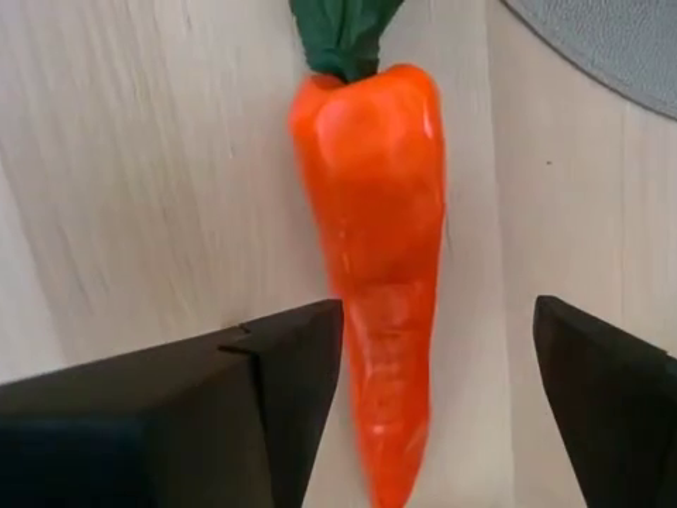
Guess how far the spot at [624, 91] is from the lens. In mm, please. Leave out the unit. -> 143
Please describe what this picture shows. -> An orange carrot with a green top, apparently a toy, lies on a pale wooden surface between two dark gripper fingers, with part of a grey item with a curved edge at the upper right.
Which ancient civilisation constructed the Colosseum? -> The ancient Romans constructed the Colosseum.
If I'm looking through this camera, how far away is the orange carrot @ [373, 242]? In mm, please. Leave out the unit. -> 116
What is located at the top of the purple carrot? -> The carrot is orange, not purple; its top is green.
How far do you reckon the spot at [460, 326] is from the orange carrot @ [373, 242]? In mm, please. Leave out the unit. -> 56
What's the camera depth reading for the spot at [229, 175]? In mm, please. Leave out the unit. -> 133
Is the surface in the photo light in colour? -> Yes, it is light.
